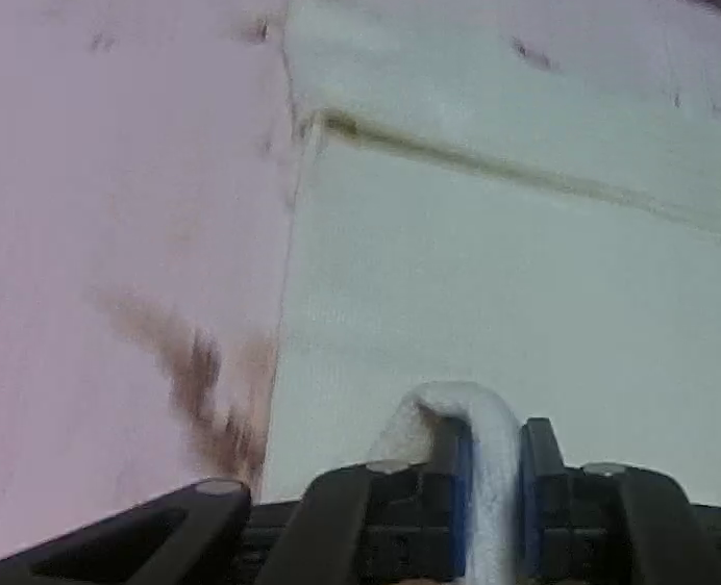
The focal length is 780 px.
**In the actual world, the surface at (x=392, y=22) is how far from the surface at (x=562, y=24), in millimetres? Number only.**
169

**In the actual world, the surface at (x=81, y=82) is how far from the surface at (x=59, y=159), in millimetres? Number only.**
62

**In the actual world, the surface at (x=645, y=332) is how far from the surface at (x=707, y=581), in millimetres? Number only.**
287

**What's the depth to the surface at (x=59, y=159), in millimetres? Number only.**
322

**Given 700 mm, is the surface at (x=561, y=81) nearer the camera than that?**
Yep

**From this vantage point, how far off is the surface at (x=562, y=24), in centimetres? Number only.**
57.9

